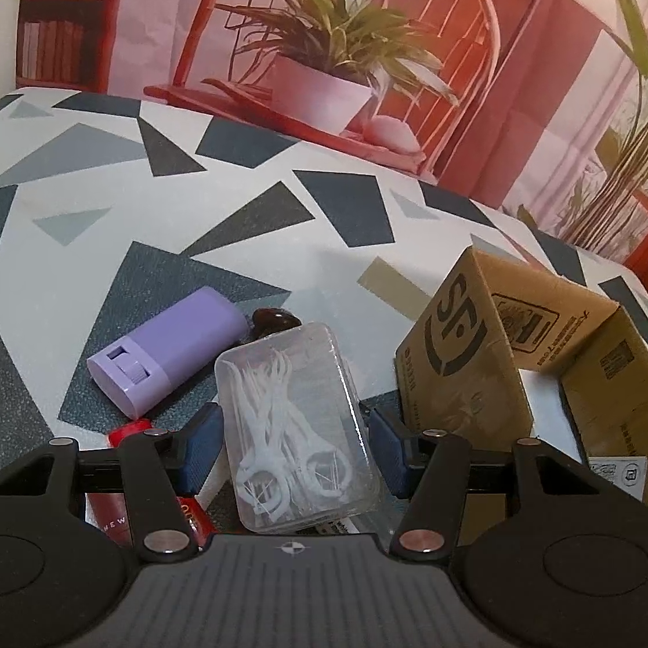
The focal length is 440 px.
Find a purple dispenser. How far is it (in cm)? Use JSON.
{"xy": [169, 359], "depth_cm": 20.4}
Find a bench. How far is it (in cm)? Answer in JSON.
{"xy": [12, 243], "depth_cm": 24.7}
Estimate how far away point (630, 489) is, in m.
0.183
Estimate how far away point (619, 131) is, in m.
0.458
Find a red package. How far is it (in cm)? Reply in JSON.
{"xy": [111, 516], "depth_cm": 14.1}
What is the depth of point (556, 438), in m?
0.242
